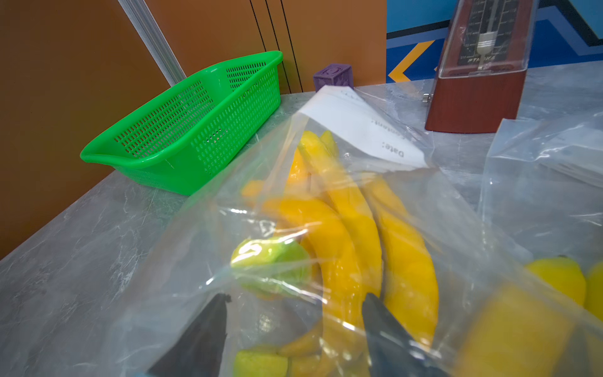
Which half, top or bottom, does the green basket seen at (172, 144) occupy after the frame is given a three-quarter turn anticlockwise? top
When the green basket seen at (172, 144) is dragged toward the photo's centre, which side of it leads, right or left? right
